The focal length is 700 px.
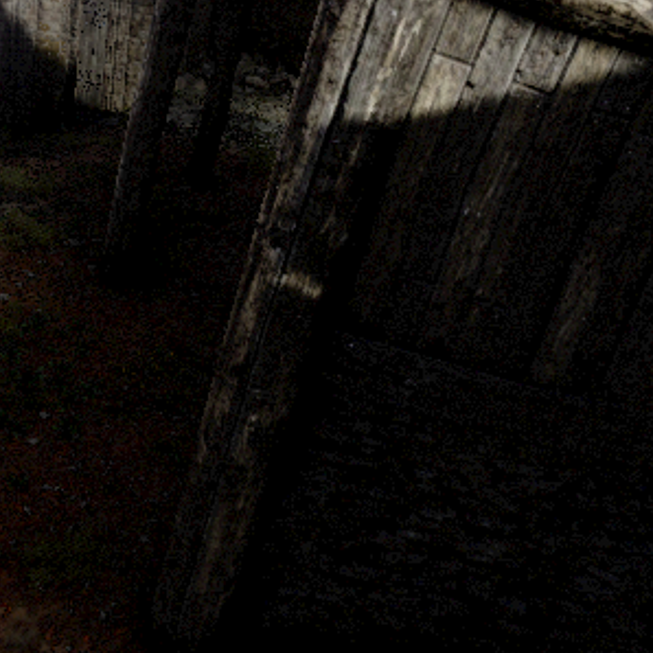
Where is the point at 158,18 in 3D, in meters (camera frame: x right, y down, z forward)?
(-1.90, -3.52, 8.19)

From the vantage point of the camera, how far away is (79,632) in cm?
524

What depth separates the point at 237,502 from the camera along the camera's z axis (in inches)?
183

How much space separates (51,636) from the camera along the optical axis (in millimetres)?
5144

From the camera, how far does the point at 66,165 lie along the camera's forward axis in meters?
12.9

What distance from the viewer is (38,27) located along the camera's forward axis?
45.3ft

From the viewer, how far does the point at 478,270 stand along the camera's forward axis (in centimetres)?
428

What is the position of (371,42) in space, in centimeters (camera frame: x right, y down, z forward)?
(24, -144, 359)

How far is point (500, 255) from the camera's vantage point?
4.24 m

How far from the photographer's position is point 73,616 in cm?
533

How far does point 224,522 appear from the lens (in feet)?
15.4
